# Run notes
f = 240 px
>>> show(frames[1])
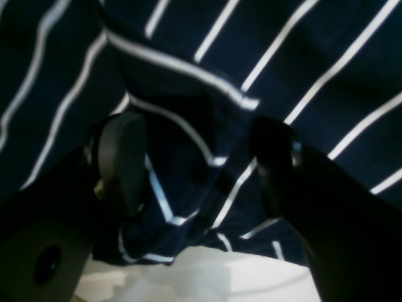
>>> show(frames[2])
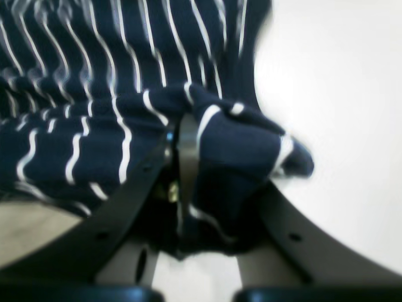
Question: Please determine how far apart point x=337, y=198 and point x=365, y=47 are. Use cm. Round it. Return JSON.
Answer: {"estimate_cm": 15}

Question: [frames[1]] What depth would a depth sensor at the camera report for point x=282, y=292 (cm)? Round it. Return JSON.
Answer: {"estimate_cm": 16}

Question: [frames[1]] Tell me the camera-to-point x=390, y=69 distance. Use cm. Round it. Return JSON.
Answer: {"estimate_cm": 11}

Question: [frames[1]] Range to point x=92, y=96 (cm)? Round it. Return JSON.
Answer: {"estimate_cm": 13}

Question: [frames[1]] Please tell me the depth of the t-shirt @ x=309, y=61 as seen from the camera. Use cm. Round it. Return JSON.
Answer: {"estimate_cm": 12}

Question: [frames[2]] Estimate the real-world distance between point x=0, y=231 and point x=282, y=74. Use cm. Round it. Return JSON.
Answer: {"estimate_cm": 37}

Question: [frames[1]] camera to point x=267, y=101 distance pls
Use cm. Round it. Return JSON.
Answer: {"estimate_cm": 12}

